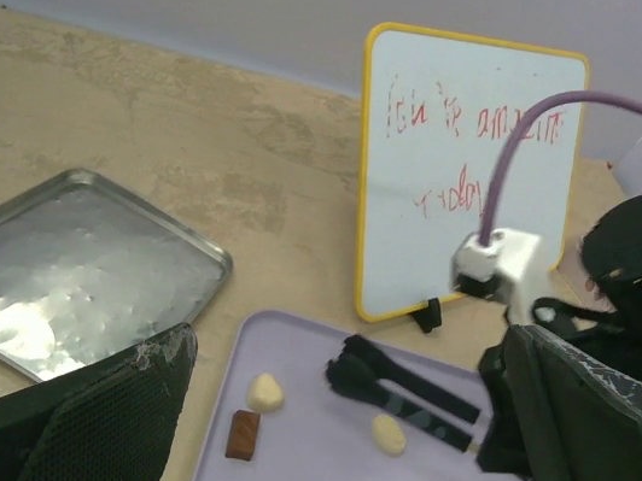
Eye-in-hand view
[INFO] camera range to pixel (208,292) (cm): 49
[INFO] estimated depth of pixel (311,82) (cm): 79
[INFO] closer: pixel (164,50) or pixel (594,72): pixel (164,50)
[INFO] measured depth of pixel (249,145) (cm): 65
